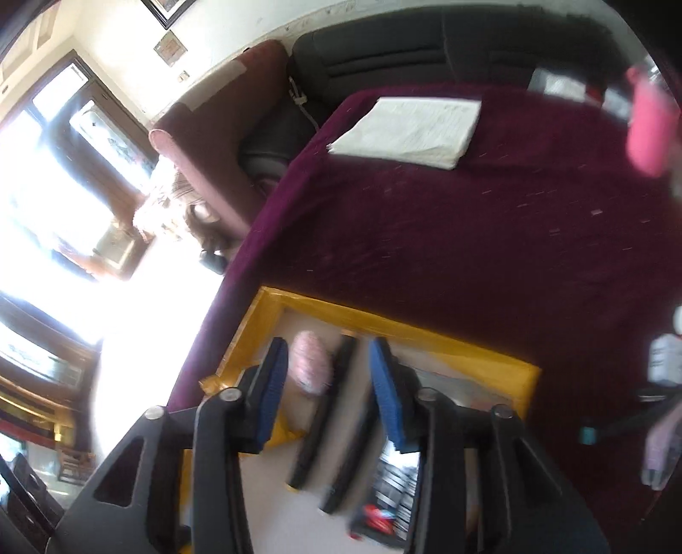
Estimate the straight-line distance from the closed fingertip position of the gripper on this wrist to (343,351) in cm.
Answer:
7.0

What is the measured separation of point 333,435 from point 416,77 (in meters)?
1.244

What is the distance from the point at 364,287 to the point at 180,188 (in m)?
1.367

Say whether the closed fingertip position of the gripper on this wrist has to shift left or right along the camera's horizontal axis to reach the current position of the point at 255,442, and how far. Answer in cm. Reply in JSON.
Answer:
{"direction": "left", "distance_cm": 2.3}

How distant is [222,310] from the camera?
10.60 inches

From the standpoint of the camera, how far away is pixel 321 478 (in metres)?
0.156

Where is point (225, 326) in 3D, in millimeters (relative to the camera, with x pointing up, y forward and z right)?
(-48, 261, -109)

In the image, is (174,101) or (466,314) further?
(174,101)

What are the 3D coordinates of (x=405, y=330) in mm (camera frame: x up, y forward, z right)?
(-31, 157, 48)

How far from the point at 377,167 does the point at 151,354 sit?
74.49 inches

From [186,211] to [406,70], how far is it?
135.2 cm

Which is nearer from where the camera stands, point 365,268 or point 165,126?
point 365,268

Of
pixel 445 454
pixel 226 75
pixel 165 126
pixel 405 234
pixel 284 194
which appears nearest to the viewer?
pixel 445 454

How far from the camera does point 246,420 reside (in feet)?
0.231

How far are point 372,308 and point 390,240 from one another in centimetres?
6.9

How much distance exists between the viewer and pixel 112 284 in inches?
82.18

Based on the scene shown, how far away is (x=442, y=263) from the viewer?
208mm

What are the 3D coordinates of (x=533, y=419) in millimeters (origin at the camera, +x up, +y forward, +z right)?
(-96, 120, 143)

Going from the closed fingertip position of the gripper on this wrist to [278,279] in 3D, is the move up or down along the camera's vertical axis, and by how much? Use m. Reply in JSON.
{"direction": "up", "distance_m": 0.037}

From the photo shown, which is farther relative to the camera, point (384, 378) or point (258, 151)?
point (258, 151)

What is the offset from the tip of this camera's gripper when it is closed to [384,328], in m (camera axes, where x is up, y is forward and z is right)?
(0.005, 0.041, 0.037)

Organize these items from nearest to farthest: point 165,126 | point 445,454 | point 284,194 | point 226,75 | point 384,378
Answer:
point 445,454, point 384,378, point 284,194, point 165,126, point 226,75

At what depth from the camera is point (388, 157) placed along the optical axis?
294 millimetres

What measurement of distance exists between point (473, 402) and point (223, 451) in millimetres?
138

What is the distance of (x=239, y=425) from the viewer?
0.068 meters

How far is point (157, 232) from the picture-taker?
1.815 m

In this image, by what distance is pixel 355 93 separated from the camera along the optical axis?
1.407 feet
